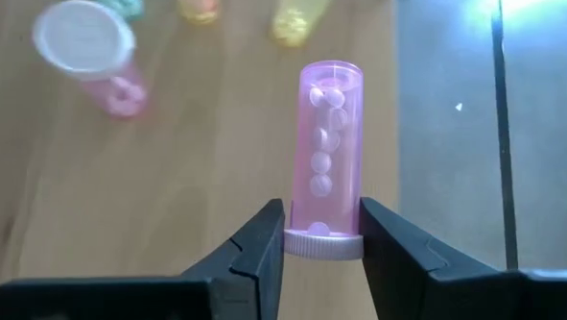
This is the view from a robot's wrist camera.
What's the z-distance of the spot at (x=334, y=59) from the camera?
7.9 inches
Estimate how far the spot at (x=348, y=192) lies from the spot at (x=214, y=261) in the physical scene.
2.4 inches
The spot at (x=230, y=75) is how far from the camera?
7.1 inches
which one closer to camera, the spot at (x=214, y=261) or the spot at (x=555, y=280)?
The spot at (x=555, y=280)
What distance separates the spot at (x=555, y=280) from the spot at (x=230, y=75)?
6.7 inches
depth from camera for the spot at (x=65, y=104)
6.1 inches
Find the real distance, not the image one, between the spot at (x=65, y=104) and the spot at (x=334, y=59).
6.0 inches
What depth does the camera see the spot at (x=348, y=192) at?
4.4 inches
